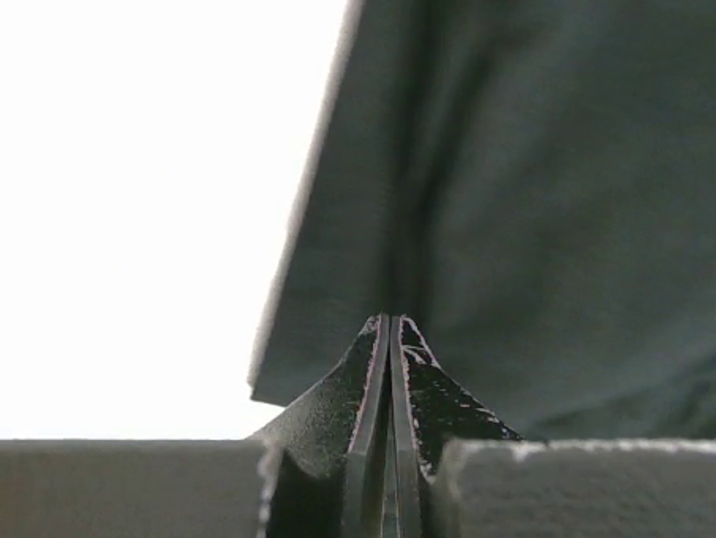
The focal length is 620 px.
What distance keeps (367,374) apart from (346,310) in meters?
0.086

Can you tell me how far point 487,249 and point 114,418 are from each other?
0.124m

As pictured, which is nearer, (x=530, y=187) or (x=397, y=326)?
(x=397, y=326)

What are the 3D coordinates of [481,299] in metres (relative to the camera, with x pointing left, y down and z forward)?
(-0.039, 0.010, 0.195)

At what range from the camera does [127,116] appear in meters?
0.148

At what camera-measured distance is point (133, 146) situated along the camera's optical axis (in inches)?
5.97

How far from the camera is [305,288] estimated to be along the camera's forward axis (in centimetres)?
18.5

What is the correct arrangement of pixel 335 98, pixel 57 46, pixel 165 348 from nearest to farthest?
1. pixel 57 46
2. pixel 335 98
3. pixel 165 348

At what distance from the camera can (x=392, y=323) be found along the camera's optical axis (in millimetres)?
142

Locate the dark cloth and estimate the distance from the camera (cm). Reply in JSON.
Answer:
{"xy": [629, 155], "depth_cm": 18.2}

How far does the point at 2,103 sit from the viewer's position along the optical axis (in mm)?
140

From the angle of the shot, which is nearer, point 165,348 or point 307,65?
point 307,65

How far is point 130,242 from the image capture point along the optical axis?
0.164 metres

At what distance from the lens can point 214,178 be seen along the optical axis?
0.528 feet

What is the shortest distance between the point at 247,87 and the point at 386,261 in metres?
0.066

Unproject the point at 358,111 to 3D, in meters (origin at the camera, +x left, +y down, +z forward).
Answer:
(0.000, -0.041, 0.164)

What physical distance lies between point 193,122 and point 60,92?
0.029 meters

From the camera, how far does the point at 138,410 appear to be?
19.1cm
